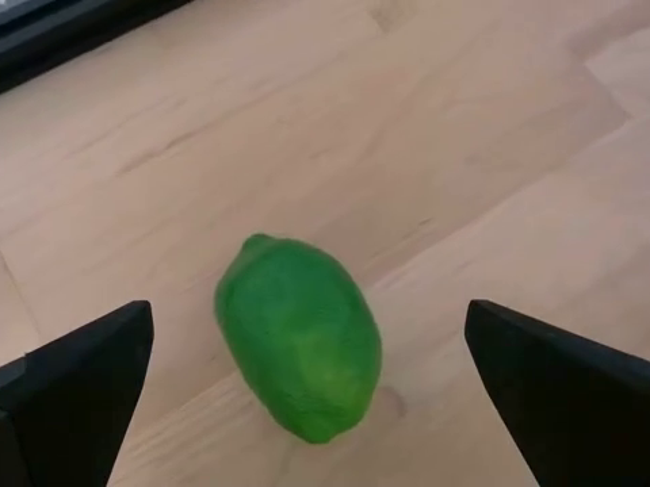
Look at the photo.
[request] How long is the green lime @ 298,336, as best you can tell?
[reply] 2.5in
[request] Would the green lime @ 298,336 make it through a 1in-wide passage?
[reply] nope
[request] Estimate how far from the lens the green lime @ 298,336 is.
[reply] 4.7in
